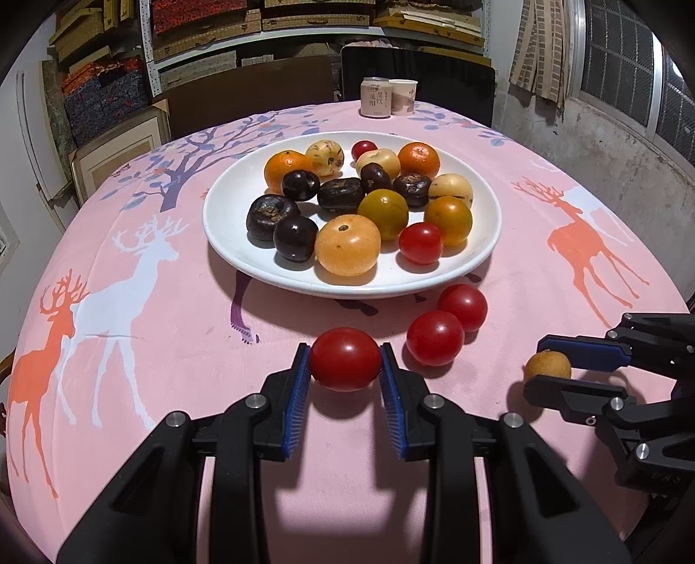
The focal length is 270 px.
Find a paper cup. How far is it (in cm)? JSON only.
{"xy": [404, 89], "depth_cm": 44.6}
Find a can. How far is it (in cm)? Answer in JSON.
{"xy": [375, 89], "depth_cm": 42.7}
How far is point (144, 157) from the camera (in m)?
0.430
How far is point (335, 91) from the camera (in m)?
1.094
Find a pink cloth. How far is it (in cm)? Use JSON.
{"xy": [160, 328], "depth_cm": 15.6}
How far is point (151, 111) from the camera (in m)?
0.807
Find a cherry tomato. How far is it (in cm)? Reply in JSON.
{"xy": [343, 357], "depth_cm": 10.3}
